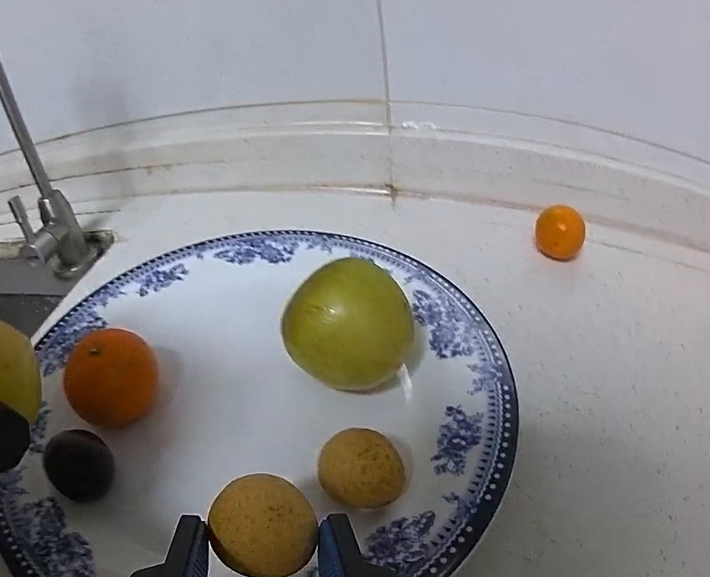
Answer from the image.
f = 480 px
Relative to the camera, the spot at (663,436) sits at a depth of 17 cm.
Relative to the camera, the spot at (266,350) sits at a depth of 20 cm.
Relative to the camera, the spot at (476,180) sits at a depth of 31 cm.
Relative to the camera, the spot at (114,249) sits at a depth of 30 cm.
